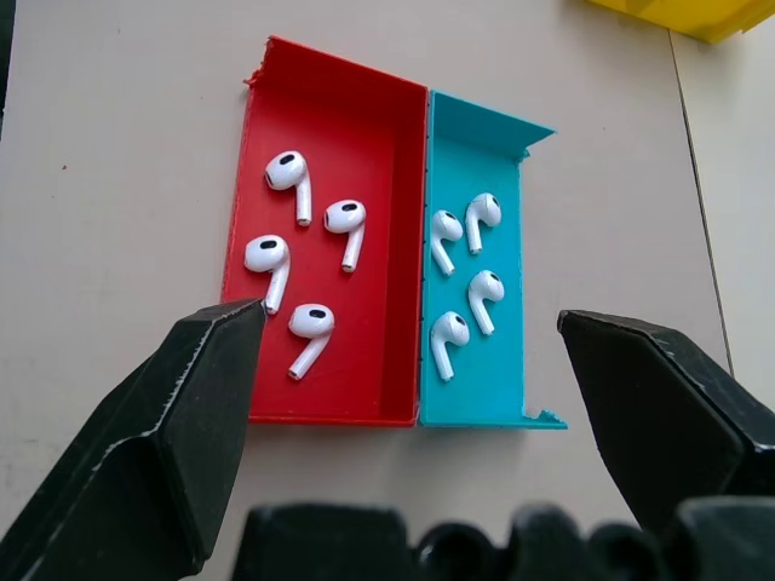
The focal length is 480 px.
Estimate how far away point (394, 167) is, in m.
0.233
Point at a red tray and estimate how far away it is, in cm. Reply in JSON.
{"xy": [327, 122], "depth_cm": 22.5}
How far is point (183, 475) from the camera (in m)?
0.062
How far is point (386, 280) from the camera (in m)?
0.219
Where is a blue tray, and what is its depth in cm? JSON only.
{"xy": [509, 144], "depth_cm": 25.6}
